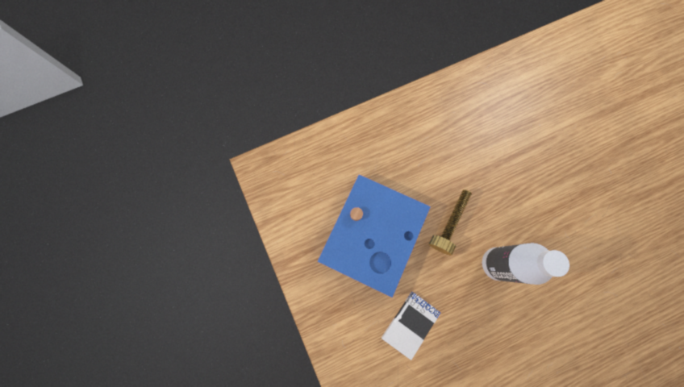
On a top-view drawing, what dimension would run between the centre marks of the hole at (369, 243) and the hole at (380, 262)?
1.3in
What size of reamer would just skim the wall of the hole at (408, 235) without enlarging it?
0.6in
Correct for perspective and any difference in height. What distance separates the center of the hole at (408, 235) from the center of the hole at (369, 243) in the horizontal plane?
2.4in
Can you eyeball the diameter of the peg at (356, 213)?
0.7in
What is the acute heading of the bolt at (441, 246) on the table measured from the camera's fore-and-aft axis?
29 degrees
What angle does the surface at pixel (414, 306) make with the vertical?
80 degrees
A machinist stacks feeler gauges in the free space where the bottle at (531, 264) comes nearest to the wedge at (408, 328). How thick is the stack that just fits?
3.7in
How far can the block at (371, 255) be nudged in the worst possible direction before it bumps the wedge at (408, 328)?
1.0in
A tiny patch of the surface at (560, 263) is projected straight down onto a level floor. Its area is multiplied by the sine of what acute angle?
90 degrees
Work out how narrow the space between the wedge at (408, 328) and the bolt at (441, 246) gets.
3.0in
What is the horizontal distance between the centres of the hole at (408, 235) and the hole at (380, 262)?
2.3in
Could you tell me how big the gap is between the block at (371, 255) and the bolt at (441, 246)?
0.9in
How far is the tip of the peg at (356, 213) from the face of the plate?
0.5in
